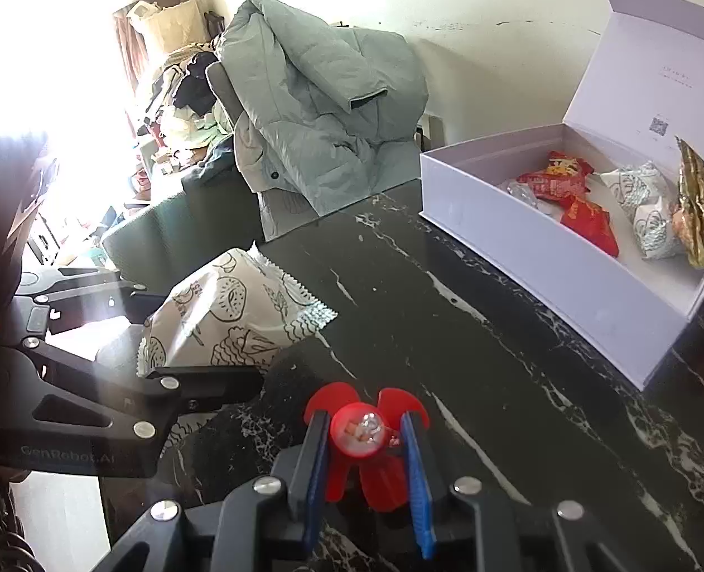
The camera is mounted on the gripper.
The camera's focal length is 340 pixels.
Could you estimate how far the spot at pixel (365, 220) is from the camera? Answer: 30.6cm.
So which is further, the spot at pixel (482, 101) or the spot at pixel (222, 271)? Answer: The spot at pixel (482, 101).
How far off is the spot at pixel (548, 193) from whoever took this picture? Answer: 28.0cm.
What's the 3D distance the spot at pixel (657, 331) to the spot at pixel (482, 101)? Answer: 72.7cm.
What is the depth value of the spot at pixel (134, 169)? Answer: 245.2cm.
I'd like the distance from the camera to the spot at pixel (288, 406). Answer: 17.9cm.
